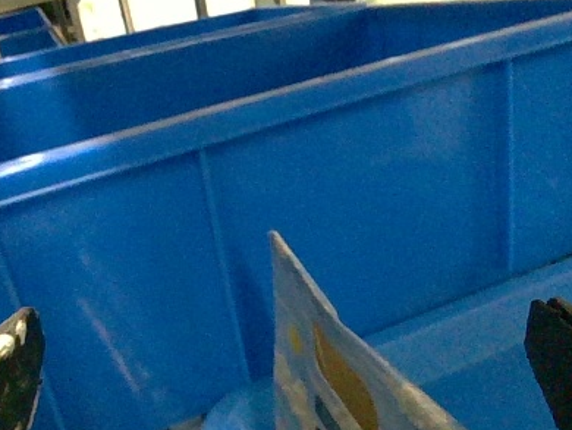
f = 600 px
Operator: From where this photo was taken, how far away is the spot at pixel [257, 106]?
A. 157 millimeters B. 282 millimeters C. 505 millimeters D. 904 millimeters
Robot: B.
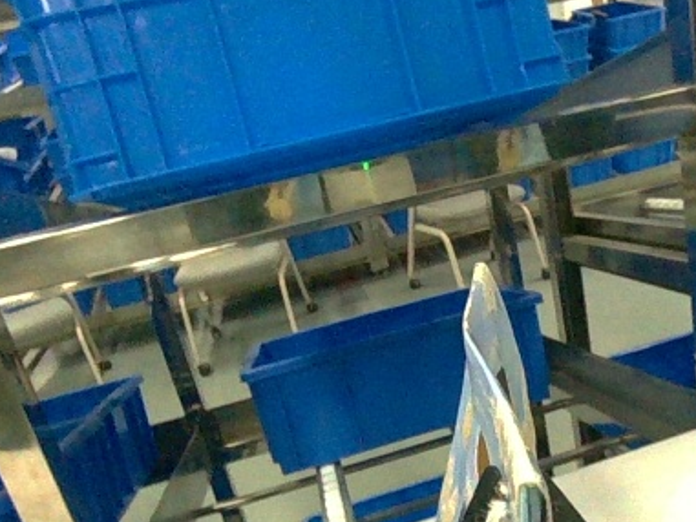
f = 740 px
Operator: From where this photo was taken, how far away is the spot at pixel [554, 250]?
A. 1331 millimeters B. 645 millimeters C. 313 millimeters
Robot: A.
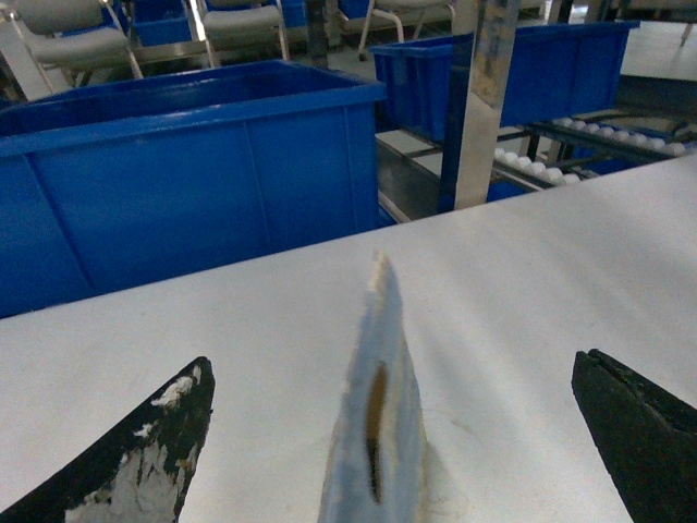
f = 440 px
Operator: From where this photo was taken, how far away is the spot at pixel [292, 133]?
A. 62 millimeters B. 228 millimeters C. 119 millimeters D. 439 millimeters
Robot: D.
